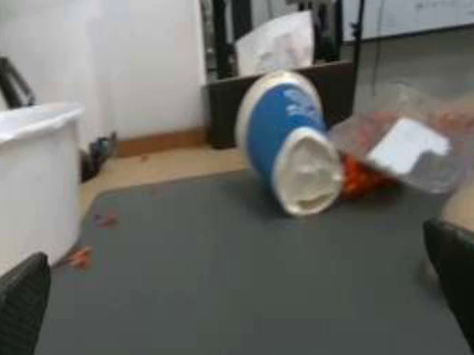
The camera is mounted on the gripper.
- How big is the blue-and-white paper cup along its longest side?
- 126 millimetres
